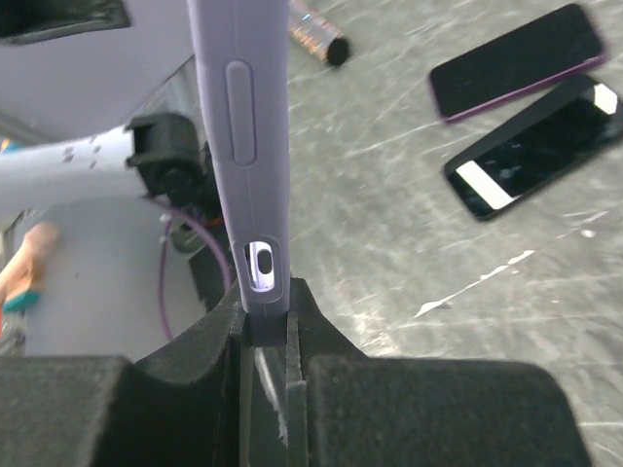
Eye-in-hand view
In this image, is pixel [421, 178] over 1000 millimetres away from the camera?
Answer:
no
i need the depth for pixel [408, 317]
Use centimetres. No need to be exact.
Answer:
about 40 centimetres
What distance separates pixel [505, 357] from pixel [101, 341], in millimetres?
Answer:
about 525 millimetres
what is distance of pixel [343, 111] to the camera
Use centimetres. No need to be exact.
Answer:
about 51 centimetres
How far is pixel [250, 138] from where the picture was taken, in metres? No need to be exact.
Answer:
about 0.07 metres
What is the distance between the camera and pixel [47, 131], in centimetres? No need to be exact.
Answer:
about 70 centimetres
